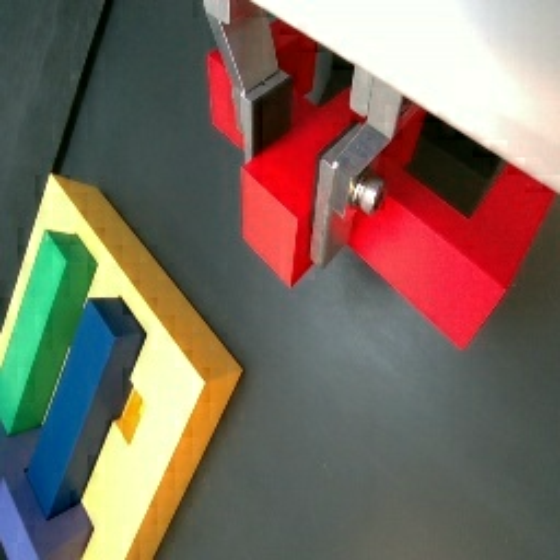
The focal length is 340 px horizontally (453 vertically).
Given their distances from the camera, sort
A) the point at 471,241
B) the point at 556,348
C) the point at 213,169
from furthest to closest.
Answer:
the point at 213,169 > the point at 556,348 > the point at 471,241

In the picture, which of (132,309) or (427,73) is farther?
(132,309)

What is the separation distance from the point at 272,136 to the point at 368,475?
18.5 cm

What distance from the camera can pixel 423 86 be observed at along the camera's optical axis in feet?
0.227

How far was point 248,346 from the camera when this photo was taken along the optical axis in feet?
0.932

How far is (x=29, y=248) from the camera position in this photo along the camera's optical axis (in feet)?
1.113

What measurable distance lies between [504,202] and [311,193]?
0.082 m

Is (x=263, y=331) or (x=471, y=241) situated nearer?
(x=471, y=241)

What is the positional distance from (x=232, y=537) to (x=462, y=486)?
181 millimetres

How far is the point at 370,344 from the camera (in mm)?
239

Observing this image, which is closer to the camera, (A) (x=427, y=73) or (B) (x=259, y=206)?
(A) (x=427, y=73)

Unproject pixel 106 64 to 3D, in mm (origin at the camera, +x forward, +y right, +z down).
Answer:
(376, -185, -181)

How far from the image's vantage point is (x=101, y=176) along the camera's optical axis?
0.374 meters

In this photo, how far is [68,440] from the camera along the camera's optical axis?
0.853ft

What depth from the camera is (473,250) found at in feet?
0.423

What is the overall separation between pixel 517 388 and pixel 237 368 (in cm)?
19.0

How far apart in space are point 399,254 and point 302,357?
0.133 m

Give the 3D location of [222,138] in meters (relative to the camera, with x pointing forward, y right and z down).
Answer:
(0.301, -0.045, -0.095)

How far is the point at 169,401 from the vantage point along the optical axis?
0.823ft

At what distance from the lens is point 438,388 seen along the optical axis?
0.219 m

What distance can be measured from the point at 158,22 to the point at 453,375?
354 millimetres

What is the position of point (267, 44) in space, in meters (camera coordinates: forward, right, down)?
(0.135, -0.002, -0.071)

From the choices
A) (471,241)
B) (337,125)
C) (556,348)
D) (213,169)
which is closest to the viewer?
(471,241)
